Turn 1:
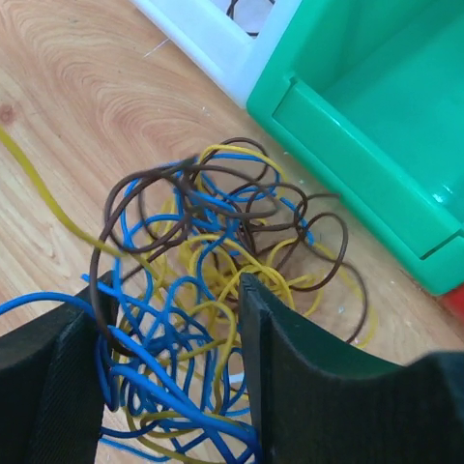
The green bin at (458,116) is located 17.3 centimeters from the end effector's fingertips.
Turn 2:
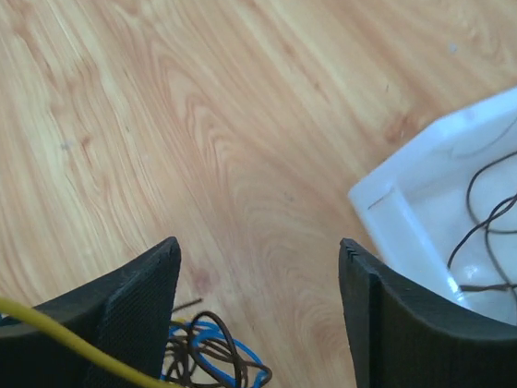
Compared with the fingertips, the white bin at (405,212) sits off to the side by 7.4 centimeters to the right.
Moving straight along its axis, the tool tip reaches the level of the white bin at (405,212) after 4.7 centimeters.
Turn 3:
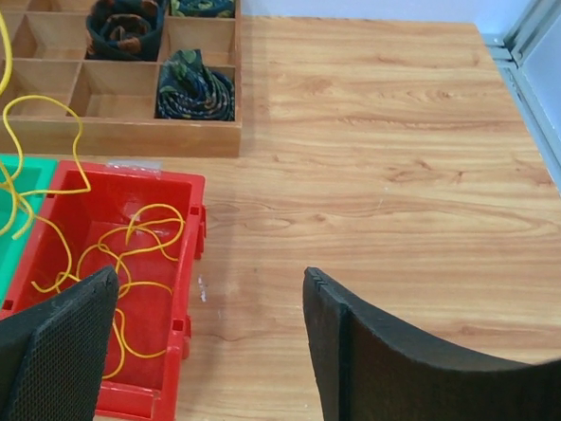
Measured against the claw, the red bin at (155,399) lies left.
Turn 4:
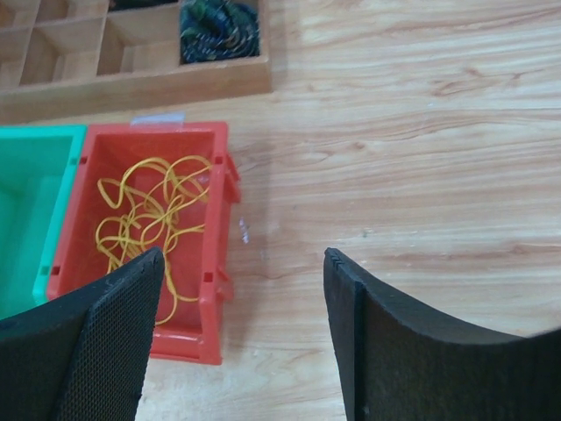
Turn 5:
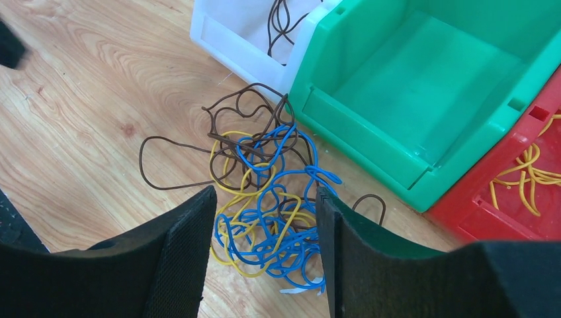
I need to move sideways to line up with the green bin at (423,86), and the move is 12.8 centimeters to the right.
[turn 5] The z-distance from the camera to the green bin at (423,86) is 23.8 centimeters.
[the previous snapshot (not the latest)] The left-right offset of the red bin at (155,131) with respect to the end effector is 7.8 centimeters to the left.
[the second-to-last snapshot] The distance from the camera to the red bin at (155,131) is 30.1 centimeters.
